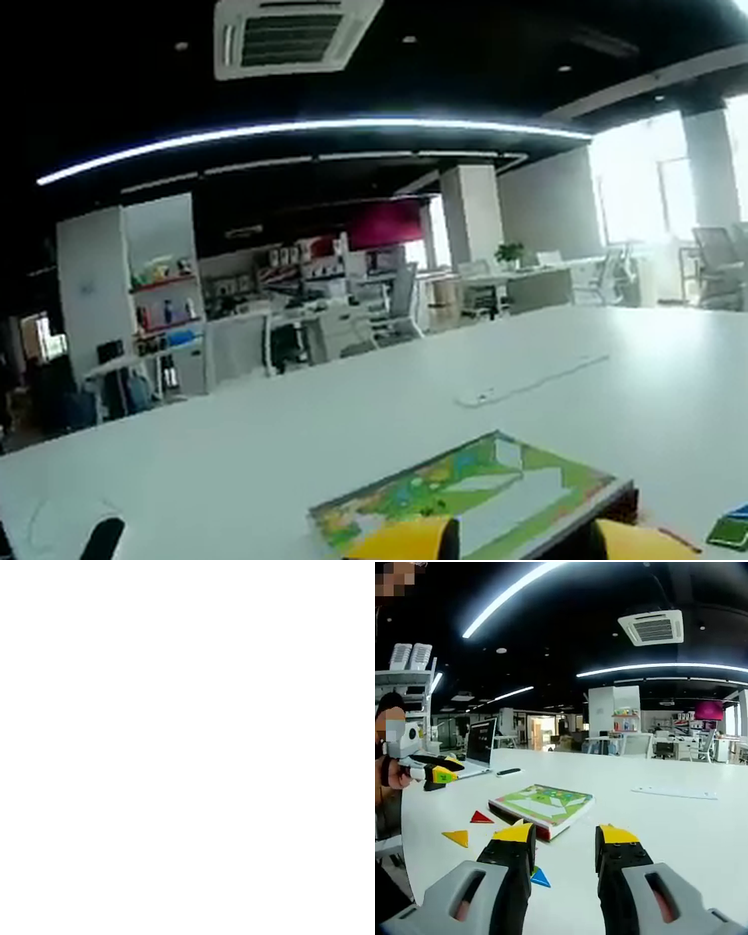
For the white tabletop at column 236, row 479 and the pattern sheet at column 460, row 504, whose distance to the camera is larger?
white tabletop
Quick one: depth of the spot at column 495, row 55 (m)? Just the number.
3.09
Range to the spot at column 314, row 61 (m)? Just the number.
2.73
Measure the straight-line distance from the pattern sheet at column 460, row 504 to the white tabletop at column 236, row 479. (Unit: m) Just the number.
0.31
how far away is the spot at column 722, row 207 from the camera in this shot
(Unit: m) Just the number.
3.20
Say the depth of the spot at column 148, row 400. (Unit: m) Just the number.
3.44
